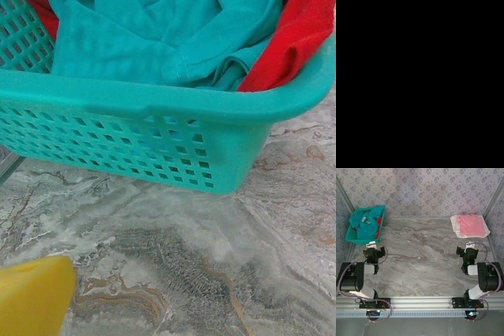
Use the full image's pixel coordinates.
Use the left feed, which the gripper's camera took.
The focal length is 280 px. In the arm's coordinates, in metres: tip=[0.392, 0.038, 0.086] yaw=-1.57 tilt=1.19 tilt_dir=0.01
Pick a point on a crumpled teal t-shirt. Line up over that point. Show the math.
Crumpled teal t-shirt: pixel (153, 38)
Where the gripper would land: (215, 324)
Offset right in the picture ≈ -0.046 m
Offset up in the picture ≈ 0.199 m
Picture right, in the arm's axes = (cos(yaw), sin(yaw)) = (cos(-1.57), sin(-1.57)) = (0.001, -1.000)
Picture up, in the arm's axes = (-sin(yaw), cos(yaw)) = (1.000, 0.001)
Move = offset right × picture right + offset up × picture up = -0.046 × (0.001, -1.000) + 0.199 × (1.000, 0.001) = (0.199, 0.046) m
Goal = tip + move = (0.392, 0.038) + (0.199, 0.046) = (0.591, 0.084) m
Distance to move = √(0.199² + 0.046²) = 0.204 m
Lined up before moving (within 0.02 m)? 0.204 ≥ 0.02, so no
